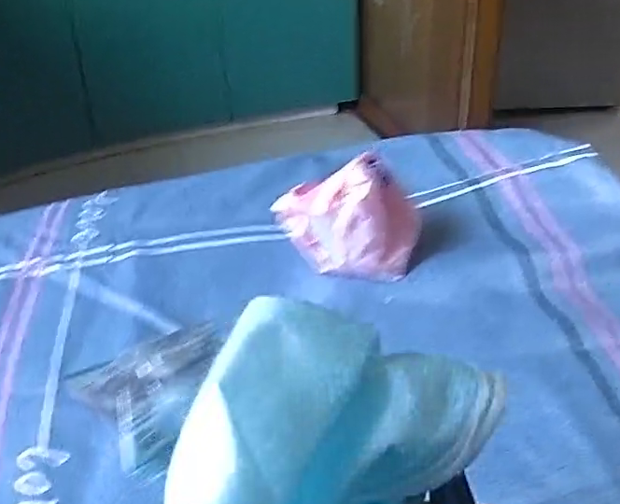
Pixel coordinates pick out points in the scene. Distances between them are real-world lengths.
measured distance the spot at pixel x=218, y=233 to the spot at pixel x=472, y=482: 24.3 centimetres
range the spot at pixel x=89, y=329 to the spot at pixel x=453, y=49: 115.4 centimetres
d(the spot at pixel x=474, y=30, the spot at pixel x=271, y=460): 128.7 centimetres
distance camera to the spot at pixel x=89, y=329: 32.0 centimetres
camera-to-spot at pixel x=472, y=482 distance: 22.3 centimetres
